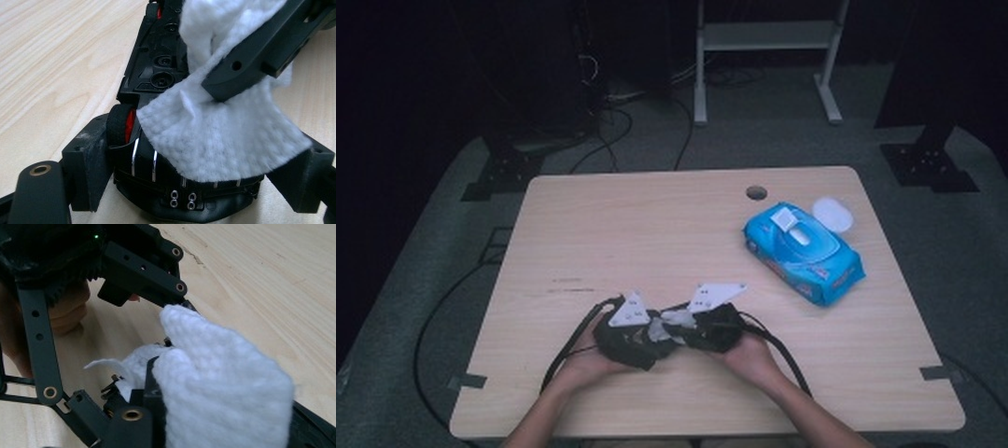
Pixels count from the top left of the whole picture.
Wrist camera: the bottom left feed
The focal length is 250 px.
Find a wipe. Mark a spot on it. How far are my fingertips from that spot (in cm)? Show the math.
Where the fingertips would meet: at (176, 371), depth: about 11.2 cm
Wipe: at (224, 403), depth: about 6.5 cm
Forward = object depth - fingertip depth = 6.5 - 11.2 = -4.7 cm
Right of the fingertips: about 0.9 cm
Down from the fingertips: about 0.6 cm
Total distance = sqrt(forward^2 + right^2 + down^2) = sqrt((-4.7)^2 + 0.9^2 + 0.6^2) = 4.8 cm
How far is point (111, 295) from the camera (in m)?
0.155
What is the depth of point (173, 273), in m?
0.150
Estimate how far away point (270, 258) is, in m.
0.257
